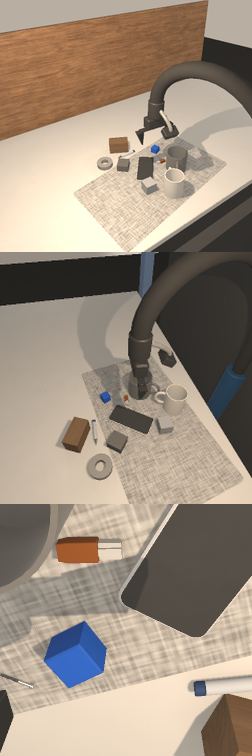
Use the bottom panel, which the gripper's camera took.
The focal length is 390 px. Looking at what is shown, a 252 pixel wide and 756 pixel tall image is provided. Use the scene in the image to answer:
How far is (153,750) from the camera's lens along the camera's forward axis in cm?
37.6

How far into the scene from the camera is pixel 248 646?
299mm

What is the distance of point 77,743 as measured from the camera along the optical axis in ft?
1.223

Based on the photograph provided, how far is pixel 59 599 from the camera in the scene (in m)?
0.281

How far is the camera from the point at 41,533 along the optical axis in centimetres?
22.3

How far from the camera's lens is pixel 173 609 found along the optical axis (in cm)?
27.2

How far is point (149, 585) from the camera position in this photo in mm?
262
